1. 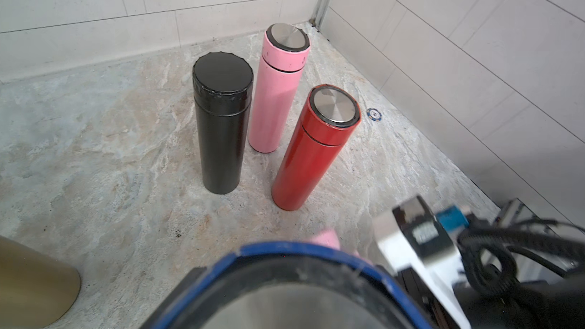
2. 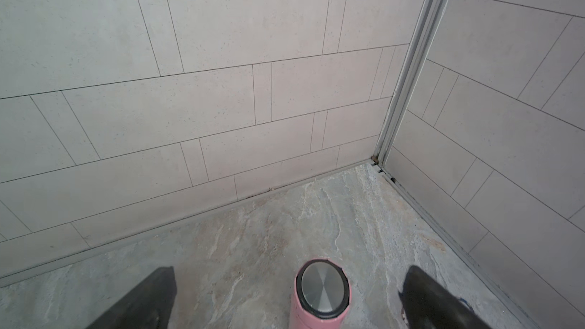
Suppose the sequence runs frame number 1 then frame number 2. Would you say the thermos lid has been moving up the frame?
no
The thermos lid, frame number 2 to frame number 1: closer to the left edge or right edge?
left edge
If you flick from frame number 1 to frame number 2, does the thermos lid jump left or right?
right
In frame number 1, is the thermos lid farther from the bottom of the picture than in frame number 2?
yes
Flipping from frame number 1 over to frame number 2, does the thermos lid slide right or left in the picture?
right
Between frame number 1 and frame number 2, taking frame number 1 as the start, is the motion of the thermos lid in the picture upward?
no
